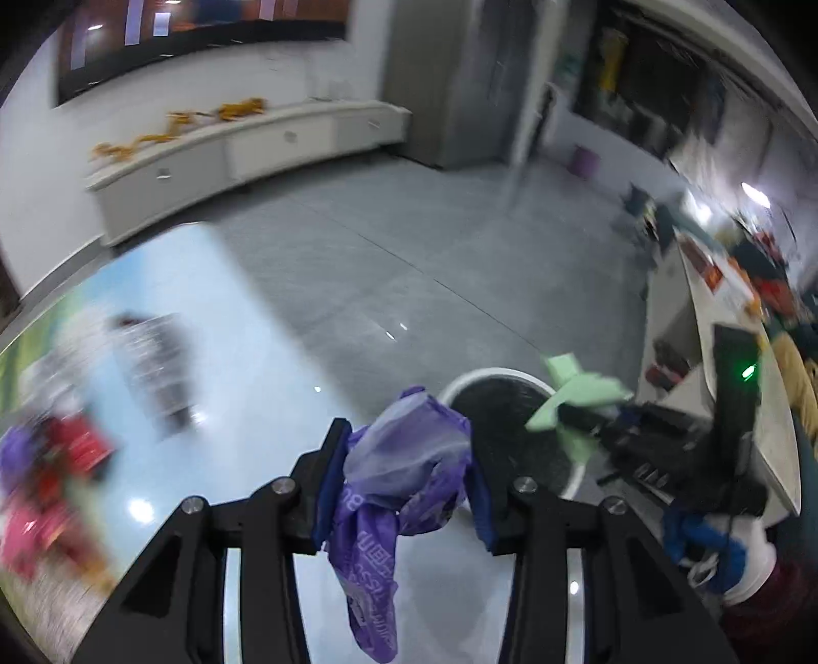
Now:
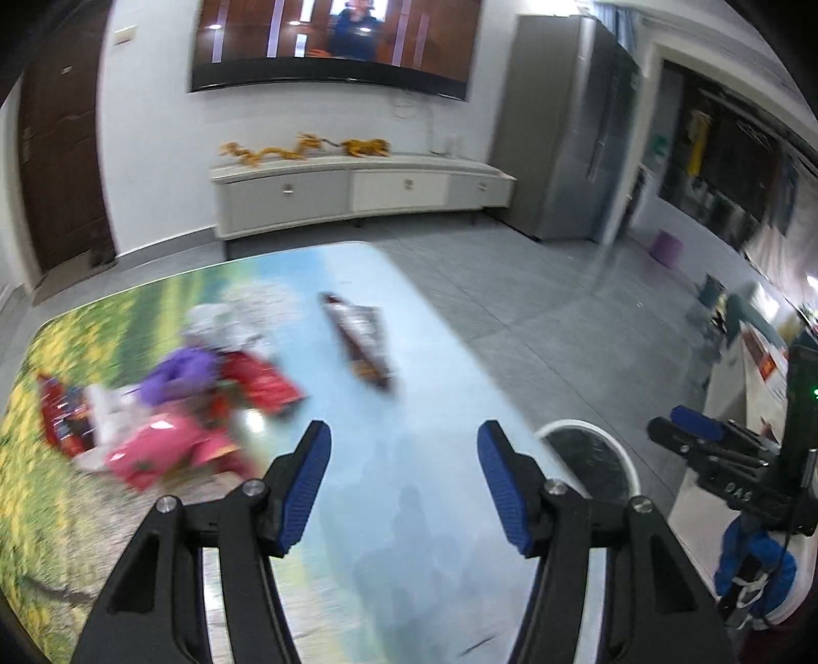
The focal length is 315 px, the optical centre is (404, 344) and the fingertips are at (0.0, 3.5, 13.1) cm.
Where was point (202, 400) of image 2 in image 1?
[34, 481]
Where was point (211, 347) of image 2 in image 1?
[33, 418]
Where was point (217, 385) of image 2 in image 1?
[44, 459]
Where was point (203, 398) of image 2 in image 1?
[34, 479]
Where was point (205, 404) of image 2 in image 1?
[37, 484]
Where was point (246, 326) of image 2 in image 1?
[63, 378]
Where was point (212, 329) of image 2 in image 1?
[34, 395]
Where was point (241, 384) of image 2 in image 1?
[63, 451]
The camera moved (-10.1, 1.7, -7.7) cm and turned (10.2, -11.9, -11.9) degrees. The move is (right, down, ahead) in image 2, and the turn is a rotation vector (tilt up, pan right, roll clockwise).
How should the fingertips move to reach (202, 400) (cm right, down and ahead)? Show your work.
Match in image 1: (34, 481)
Lens distortion: too large to triangulate
Estimated depth ≈ 17.9 cm
Right of the camera ≈ -13.7 cm
Down from the camera ≈ 3.8 cm
From the fingertips = (right, down, depth) - fingertips = (-13.7, 3.8, 17.9) - (0.0, 3.5, 13.1) = (-13.7, 0.3, 4.8) cm
Between the fingers? no
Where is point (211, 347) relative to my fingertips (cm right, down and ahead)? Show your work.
Match in image 1: (33, 418)
Lens distortion: too large to triangulate
Estimated depth ≈ 24.0 cm
Right of the camera ≈ -17.0 cm
Down from the camera ≈ 0.2 cm
From the fingertips = (right, down, depth) - fingertips = (-17.0, 0.2, 24.0) - (0.0, 3.5, 13.1) = (-17.0, -3.3, 10.9) cm
Between the fingers? no
